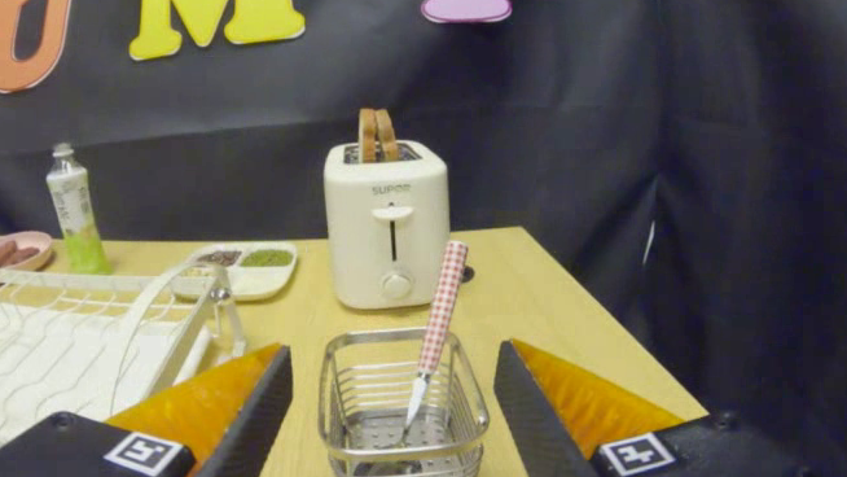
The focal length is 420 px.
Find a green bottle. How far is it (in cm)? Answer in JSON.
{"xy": [69, 178], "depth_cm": 42.4}
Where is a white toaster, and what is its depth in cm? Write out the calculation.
Position in the image: (385, 195)
Edge pixels: (327, 228), (448, 220)
Size in pixels = √((448 − 327)² + (228 − 220)²) = 121 px
True size ≈ 11.4 cm
Depth = focal length × true size / size in pixels = 420 × 11.4 / 121 = 39.6 cm
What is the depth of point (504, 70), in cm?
69.6
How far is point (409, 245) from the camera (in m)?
0.39
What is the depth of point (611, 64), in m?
0.70
